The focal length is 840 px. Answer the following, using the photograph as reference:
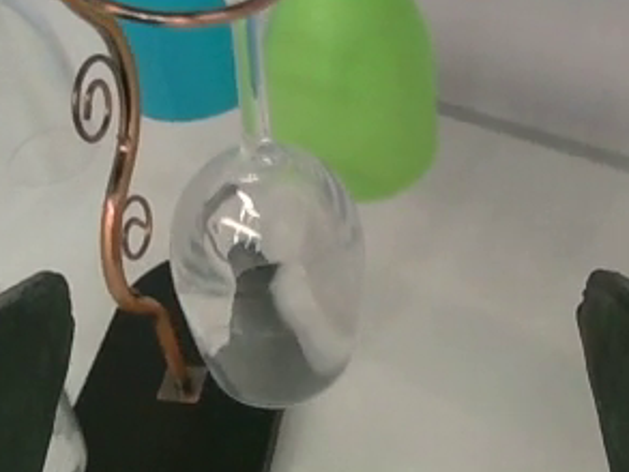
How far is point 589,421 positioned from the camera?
1.612 ft

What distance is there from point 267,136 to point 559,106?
0.444m

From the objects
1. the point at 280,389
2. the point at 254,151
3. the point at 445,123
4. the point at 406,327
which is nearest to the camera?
the point at 254,151

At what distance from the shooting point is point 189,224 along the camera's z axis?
29.5 centimetres

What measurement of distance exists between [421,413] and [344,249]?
23.5cm

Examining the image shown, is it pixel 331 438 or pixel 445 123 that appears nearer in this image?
pixel 331 438

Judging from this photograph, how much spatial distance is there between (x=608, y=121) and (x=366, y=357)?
28.2 cm

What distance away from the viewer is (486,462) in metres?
0.477

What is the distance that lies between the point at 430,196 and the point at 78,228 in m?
0.267

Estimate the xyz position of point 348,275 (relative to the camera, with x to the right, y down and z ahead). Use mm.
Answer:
(13, 14, 306)

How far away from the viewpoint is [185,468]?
468 millimetres

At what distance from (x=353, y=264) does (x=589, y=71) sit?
0.403 m

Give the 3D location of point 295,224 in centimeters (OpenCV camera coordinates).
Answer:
(-0.6, -0.4, 28.1)

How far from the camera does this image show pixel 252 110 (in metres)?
0.270

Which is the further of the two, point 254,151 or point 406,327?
point 406,327

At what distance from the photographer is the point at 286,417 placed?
50.7cm

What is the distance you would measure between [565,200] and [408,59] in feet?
0.992

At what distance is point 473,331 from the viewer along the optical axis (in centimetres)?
54.4

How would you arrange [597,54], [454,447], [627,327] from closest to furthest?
[627,327], [454,447], [597,54]

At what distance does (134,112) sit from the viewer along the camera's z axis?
0.369 metres

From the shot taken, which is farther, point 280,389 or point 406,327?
point 406,327

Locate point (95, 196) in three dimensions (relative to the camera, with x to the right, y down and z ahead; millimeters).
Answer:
(-171, -32, 661)

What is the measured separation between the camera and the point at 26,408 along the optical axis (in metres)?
0.129
